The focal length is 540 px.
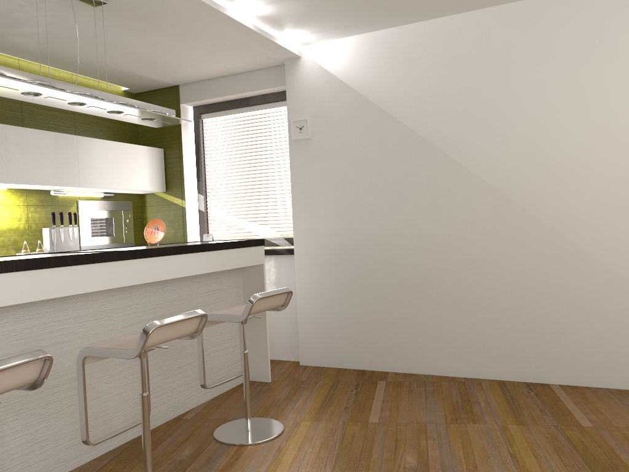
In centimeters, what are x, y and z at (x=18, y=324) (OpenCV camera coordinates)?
(-142, 43, 262)

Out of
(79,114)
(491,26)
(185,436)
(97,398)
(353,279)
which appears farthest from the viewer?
(79,114)

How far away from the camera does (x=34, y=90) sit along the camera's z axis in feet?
9.22

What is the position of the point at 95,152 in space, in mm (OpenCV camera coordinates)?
(-1886, -722, 4693)

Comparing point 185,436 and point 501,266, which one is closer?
point 185,436

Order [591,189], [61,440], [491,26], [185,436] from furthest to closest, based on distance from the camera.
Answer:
[491,26], [591,189], [185,436], [61,440]

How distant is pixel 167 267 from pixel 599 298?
290 centimetres

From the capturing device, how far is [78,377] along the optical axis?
240 centimetres

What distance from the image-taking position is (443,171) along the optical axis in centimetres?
418

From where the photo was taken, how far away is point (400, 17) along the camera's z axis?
411 centimetres

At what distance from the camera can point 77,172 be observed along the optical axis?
451 cm

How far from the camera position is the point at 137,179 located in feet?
16.9

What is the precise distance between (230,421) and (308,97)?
270cm

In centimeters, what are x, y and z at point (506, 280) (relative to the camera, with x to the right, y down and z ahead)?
(141, 33, 402)

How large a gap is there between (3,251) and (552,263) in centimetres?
414

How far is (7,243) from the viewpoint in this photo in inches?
169

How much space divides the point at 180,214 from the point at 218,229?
41cm

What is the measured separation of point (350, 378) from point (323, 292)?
77cm

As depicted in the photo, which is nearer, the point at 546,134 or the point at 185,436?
the point at 185,436

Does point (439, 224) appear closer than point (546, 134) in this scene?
No

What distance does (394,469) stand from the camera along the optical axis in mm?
2687

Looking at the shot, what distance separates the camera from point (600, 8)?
12.1ft

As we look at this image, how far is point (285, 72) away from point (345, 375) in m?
2.62
